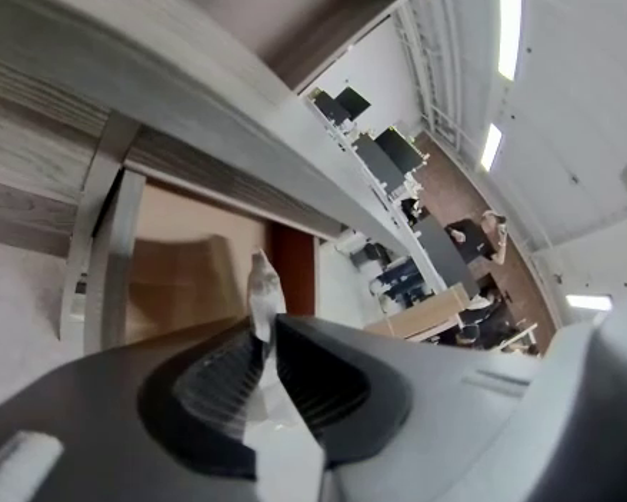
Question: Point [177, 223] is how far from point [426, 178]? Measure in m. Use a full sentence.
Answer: The 3D distance between point [426, 178] and point [177, 223] comes to 5.19 m.

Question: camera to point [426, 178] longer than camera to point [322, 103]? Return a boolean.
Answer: true

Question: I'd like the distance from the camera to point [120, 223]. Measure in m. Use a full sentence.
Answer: The picture puts point [120, 223] at a depth of 0.07 m.

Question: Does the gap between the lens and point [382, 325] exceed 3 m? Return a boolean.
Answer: false

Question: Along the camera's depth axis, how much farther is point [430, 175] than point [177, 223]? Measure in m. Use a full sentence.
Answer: With point [177, 223] set to zero depth, point [430, 175] sits at 4.20 m.

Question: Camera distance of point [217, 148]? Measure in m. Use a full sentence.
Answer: Point [217, 148] sits 0.04 m from the camera.

